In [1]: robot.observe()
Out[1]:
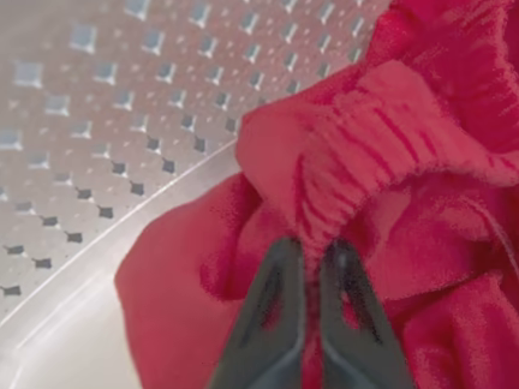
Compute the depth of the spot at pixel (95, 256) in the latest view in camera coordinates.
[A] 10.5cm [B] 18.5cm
B
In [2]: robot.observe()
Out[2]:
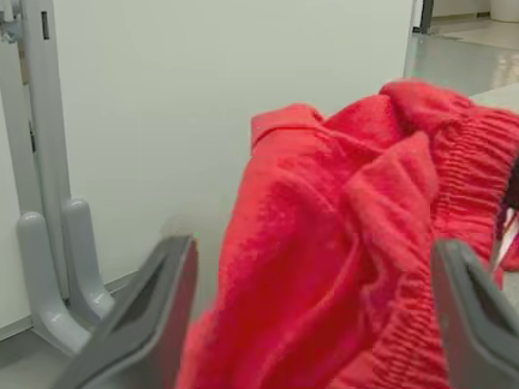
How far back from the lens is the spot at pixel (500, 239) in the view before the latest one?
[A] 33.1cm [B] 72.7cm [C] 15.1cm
C
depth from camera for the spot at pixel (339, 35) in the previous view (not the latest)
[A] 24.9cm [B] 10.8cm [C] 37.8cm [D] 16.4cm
D
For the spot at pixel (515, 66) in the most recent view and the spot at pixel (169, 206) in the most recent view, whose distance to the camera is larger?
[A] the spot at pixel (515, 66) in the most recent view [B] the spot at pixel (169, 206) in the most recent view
A
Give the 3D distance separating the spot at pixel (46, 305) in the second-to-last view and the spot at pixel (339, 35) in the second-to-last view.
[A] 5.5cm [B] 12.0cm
B
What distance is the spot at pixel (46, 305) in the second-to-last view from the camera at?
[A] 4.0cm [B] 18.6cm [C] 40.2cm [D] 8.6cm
B
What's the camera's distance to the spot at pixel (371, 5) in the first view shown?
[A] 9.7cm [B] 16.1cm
B
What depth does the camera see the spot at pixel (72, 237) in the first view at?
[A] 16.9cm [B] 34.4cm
A
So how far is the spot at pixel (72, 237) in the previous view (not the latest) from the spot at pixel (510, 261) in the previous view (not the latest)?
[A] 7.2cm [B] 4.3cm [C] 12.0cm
C
